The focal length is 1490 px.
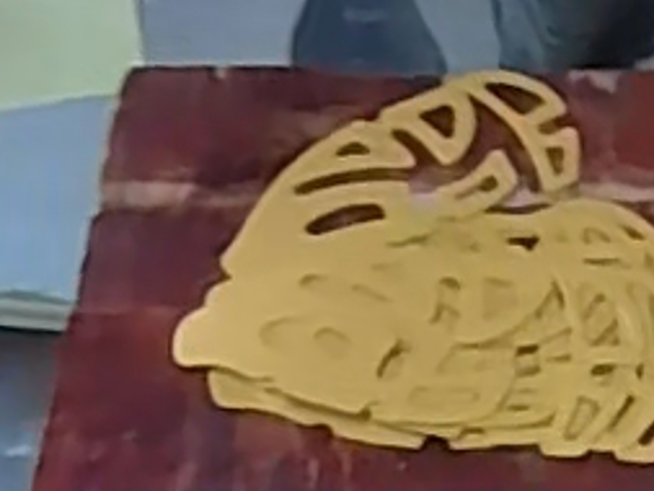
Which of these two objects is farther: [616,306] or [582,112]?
[582,112]

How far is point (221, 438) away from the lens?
0.737 metres

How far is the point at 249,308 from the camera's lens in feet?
2.528

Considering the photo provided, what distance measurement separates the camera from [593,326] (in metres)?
0.747

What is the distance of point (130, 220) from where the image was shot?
0.844 meters

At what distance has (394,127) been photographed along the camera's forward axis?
2.883ft

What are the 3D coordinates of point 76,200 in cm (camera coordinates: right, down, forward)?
(-17.3, -3.2, 105.8)

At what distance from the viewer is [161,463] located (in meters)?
0.729

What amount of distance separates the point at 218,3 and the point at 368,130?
389 millimetres

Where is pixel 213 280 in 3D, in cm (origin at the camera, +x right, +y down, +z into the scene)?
(-6.0, 1.9, 81.0)

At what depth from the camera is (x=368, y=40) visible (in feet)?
3.695

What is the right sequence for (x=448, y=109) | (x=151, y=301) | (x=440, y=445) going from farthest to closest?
(x=448, y=109)
(x=151, y=301)
(x=440, y=445)

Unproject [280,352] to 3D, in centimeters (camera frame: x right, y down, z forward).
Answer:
(-2.3, 5.3, 74.8)

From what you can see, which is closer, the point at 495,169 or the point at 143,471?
the point at 143,471

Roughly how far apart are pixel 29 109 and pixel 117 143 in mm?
271

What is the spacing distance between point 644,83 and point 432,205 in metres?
0.169

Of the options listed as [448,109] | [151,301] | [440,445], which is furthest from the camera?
[448,109]

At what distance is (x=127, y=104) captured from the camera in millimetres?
920

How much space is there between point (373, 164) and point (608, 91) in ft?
0.501

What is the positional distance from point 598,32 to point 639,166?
0.209 meters

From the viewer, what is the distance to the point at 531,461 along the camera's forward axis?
708mm

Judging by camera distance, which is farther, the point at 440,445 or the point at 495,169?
the point at 495,169

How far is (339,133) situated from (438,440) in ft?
0.732
